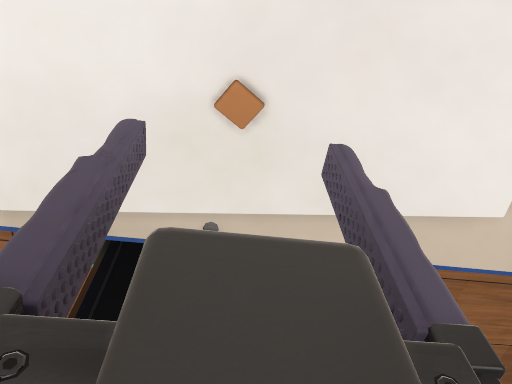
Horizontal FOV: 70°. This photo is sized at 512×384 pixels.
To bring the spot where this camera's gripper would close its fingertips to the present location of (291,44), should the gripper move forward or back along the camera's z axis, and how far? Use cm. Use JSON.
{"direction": "forward", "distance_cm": 4.3}

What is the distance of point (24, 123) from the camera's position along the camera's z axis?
23.1 cm

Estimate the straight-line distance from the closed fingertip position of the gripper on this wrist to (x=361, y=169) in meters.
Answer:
0.055

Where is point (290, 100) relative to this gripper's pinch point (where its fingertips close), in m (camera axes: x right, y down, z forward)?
(0.030, -0.037, 0.060)

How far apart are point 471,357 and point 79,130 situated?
0.768ft

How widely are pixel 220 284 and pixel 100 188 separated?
0.082 m

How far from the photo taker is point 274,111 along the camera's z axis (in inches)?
9.10

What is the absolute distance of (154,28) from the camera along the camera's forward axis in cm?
20.3

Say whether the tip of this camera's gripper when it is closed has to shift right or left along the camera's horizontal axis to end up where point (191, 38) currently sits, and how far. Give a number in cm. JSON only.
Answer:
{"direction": "left", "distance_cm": 2.8}

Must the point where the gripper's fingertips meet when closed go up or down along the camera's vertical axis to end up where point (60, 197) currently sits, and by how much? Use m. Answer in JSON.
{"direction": "down", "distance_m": 0.021}

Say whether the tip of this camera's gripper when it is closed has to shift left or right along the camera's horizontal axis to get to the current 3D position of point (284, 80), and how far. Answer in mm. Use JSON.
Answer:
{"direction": "right", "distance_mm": 25}

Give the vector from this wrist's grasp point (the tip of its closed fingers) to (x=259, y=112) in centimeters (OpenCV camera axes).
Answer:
(1.0, -3.0, 6.4)

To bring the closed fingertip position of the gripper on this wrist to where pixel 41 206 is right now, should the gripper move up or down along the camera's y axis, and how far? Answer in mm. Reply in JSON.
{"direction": "down", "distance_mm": 23}

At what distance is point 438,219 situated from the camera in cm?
29.6

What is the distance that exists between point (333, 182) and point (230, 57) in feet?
0.346

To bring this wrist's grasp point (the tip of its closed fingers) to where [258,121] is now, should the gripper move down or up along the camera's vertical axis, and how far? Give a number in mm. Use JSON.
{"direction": "up", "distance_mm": 25}

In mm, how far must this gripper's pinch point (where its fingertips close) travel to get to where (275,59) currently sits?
77

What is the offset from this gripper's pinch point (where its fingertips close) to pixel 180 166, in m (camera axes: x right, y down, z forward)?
(-0.043, 0.002, 0.083)

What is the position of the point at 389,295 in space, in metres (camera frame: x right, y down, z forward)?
(0.035, 0.027, 0.097)

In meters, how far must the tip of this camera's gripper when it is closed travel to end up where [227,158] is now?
0.081
